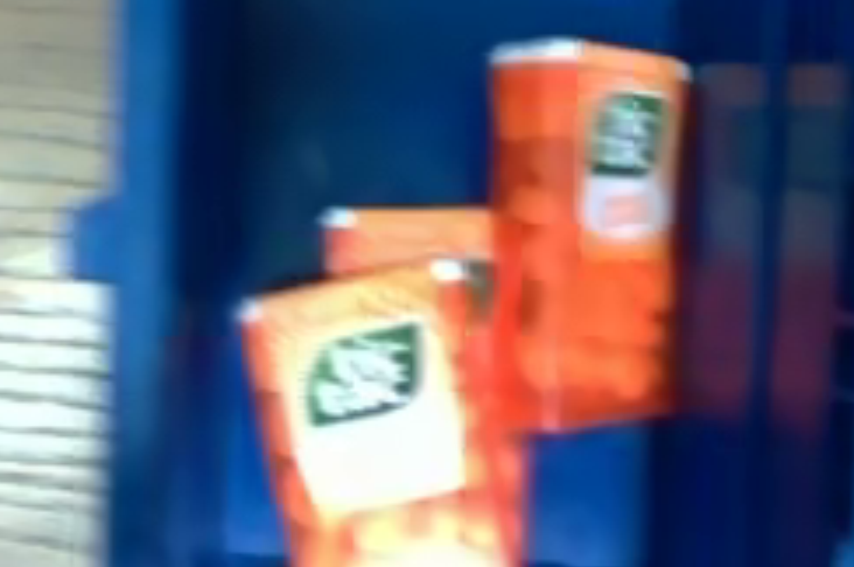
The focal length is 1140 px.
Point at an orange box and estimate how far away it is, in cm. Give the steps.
Position in the image: (379, 432)
Opposite edges: (273, 485), (490, 445)
Span in the image = √((490 − 273)² + (485 − 445)²) = 221 px
Real span ≈ 3.6 cm
Depth = focal length × real span / span in the image = 1140 × 3.6 / 221 = 18.6 cm
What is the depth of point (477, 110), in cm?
21.1
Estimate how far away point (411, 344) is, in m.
0.18
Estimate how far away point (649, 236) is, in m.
0.19
